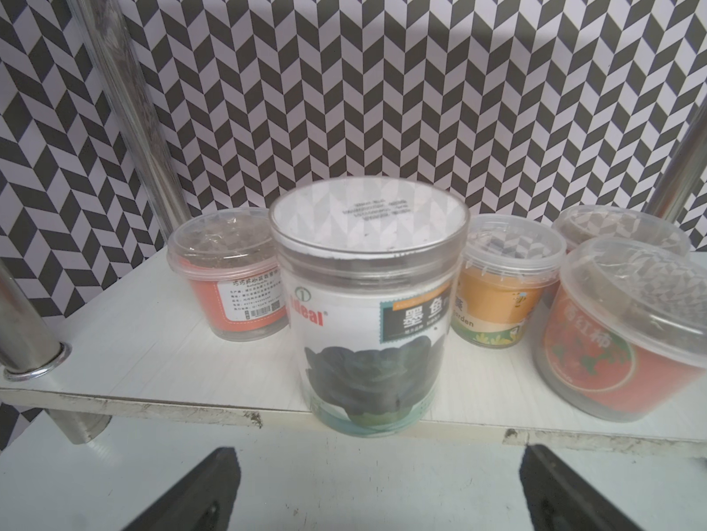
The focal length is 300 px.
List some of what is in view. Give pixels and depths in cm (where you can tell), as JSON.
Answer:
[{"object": "bigger red cup", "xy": [632, 330]}, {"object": "yellow cup", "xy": [500, 295], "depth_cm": 20.4}]

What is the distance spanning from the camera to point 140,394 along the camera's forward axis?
9.07 inches

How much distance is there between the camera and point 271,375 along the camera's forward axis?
0.754ft

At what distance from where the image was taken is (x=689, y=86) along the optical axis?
1.174 feet

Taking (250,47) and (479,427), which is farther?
(250,47)

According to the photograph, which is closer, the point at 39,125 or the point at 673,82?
the point at 39,125

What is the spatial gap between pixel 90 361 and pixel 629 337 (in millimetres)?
380

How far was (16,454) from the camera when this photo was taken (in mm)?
219

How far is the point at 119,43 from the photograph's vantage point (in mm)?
338

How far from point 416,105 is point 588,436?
362 mm

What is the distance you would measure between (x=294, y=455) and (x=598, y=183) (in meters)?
0.501

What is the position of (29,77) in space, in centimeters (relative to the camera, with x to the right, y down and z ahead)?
(-29.2, -15.8, 29.3)

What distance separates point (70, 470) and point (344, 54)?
0.441 metres

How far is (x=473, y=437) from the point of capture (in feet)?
0.627

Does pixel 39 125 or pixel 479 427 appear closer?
pixel 479 427

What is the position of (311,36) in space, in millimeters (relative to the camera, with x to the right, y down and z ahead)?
(-46, -244, 357)

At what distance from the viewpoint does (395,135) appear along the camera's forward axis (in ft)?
1.313

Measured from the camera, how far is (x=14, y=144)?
0.939ft
